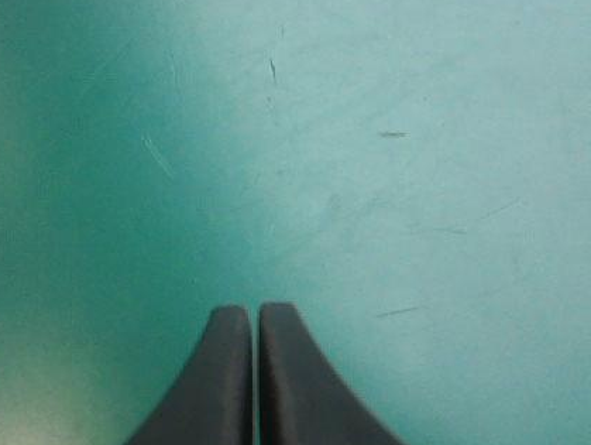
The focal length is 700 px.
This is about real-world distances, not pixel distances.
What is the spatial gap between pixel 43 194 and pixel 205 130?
0.209 feet

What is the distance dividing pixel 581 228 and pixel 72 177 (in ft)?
0.582

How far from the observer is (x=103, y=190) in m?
0.249

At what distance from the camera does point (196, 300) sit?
0.785 ft

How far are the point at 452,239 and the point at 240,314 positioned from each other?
144 mm

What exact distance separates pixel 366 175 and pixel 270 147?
1.40 inches

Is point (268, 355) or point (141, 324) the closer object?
point (268, 355)

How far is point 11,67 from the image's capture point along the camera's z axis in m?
0.261

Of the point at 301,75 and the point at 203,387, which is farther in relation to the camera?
the point at 301,75

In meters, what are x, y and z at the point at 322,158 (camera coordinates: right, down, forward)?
(0.010, -0.023, 0.249)

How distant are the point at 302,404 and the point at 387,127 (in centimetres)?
17.7

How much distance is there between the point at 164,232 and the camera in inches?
9.64

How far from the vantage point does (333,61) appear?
257 millimetres

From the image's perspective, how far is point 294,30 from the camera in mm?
261

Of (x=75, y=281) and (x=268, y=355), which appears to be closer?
(x=268, y=355)

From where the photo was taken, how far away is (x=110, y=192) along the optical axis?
0.249m

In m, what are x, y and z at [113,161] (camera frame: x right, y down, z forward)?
(-0.067, -0.022, 0.251)

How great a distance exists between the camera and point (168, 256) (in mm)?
243

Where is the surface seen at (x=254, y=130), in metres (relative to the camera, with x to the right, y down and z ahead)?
(-0.015, -0.034, 0.252)

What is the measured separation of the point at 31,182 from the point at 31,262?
2.9 centimetres

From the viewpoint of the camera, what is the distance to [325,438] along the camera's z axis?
7.9 cm
